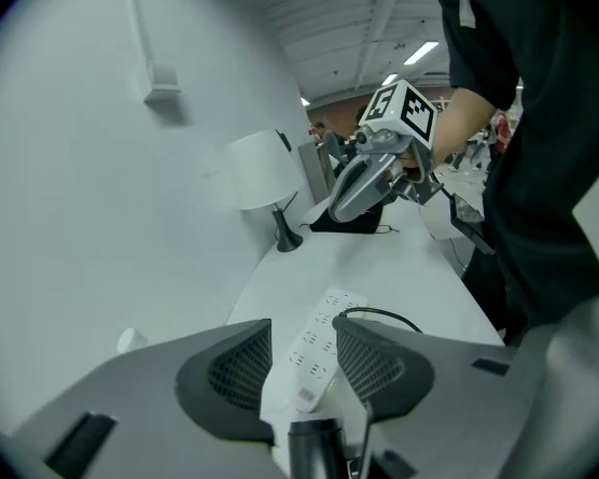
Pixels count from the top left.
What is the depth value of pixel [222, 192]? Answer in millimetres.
Roughly 431 millimetres
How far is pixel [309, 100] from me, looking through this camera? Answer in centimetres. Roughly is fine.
Roughly 388 centimetres
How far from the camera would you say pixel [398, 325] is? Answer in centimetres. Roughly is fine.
Roughly 25 centimetres
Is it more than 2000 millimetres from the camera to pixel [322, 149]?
No
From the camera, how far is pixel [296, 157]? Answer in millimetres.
Roughly 1092 millimetres
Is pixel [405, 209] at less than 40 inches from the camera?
Yes
